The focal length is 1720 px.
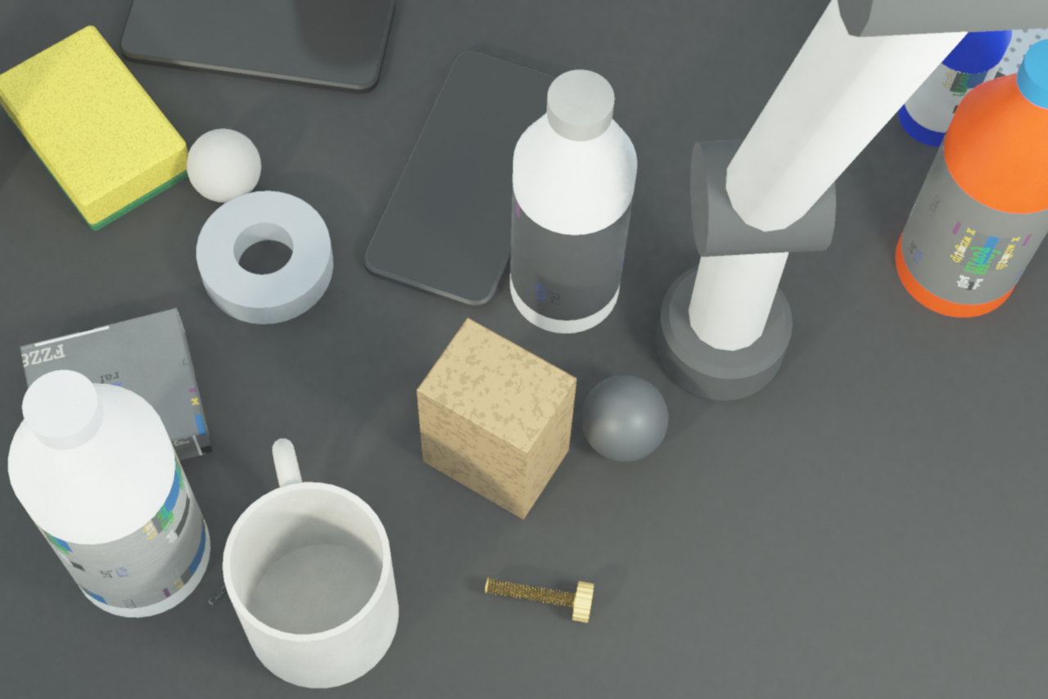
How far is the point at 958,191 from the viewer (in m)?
0.837

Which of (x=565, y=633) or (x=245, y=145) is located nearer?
(x=565, y=633)

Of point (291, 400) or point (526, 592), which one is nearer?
point (526, 592)

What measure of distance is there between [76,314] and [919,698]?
18.81 inches

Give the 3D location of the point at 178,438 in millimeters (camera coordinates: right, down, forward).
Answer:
(-173, 44, 859)

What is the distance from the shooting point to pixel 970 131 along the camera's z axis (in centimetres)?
81.4

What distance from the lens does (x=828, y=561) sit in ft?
2.840

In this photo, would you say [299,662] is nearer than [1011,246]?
Yes

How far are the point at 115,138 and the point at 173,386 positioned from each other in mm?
152

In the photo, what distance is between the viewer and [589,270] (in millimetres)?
858

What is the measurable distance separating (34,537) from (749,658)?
1.186 feet

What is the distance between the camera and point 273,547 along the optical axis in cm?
83.7

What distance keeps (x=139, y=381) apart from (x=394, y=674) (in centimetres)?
19.7

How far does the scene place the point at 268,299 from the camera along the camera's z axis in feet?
2.960

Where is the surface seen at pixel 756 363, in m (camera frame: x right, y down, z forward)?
(0.118, 0.007, 0.874)

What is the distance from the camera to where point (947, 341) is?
0.921m

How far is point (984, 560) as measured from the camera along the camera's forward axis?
86.7cm
